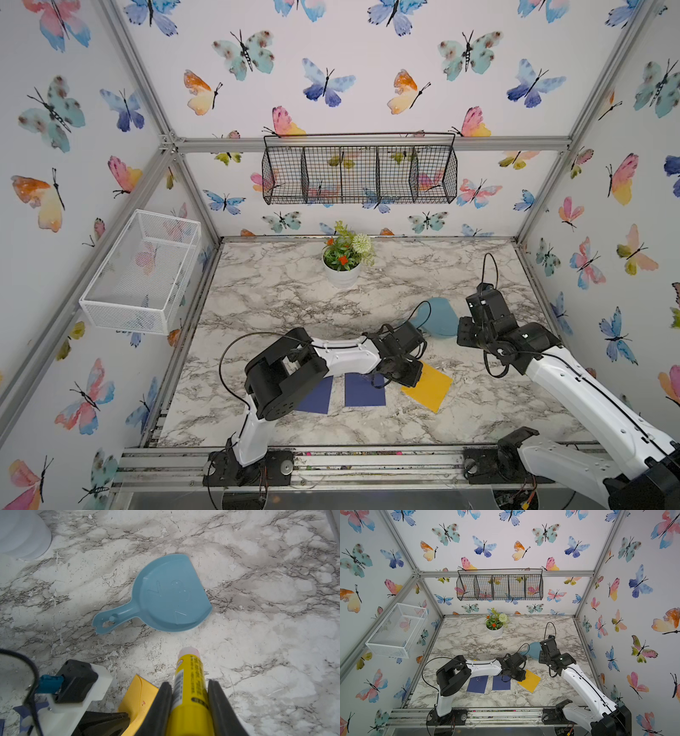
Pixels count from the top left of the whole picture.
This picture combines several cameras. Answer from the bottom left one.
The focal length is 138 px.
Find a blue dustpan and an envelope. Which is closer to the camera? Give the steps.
Blue dustpan: pixel (169, 594), depth ≈ 27.3 cm
Envelope: pixel (138, 694), depth ≈ 24.3 cm
Compare the depths: 24.3 < 27.3
Answer: envelope
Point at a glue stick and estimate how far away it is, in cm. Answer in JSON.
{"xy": [189, 677], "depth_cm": 8.3}
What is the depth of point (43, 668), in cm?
26.0
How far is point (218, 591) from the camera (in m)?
0.271
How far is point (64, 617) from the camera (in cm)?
27.7
